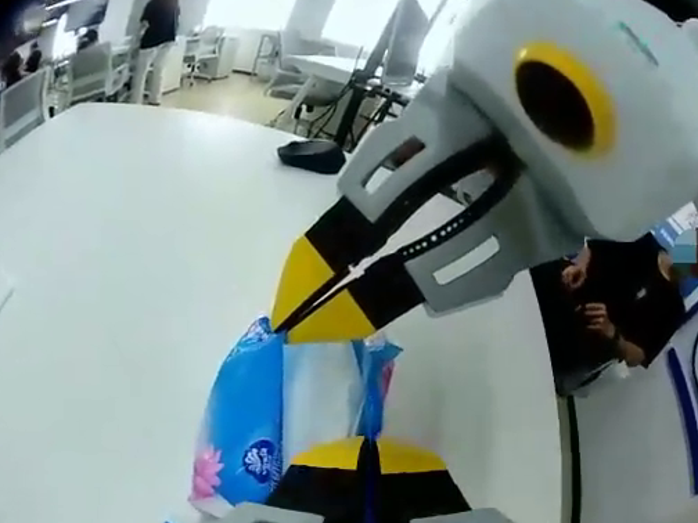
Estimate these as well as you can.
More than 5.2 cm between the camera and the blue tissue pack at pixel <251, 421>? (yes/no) yes
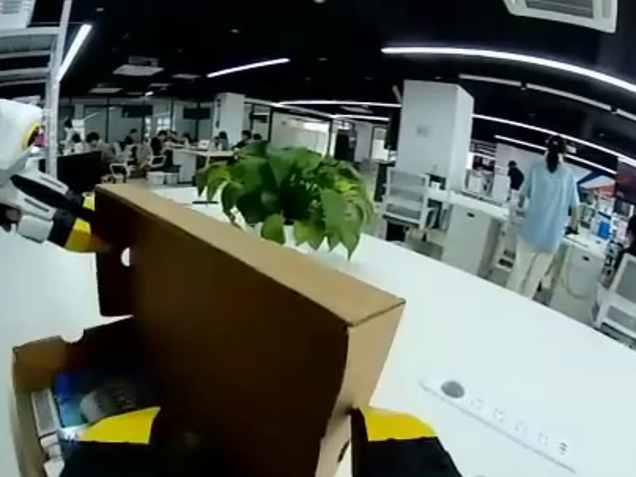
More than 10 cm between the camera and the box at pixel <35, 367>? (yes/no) yes
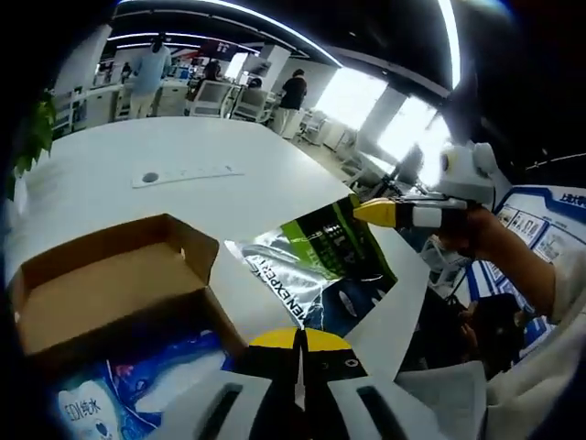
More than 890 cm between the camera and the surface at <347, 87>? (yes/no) no
